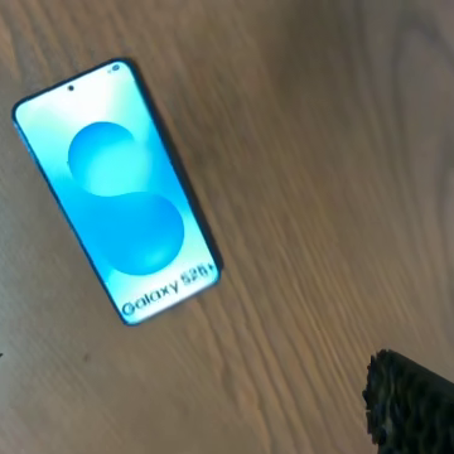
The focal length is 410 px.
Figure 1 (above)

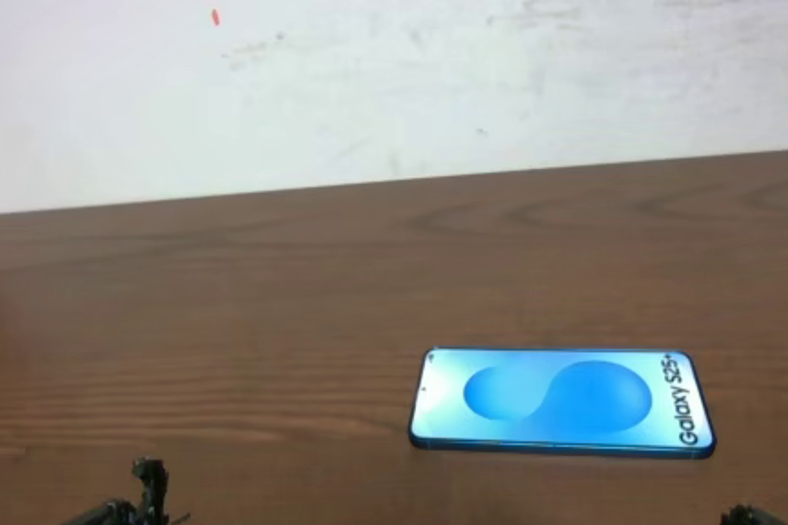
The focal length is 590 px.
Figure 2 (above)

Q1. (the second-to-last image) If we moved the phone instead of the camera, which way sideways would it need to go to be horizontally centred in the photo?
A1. right

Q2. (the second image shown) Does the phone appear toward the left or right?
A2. right

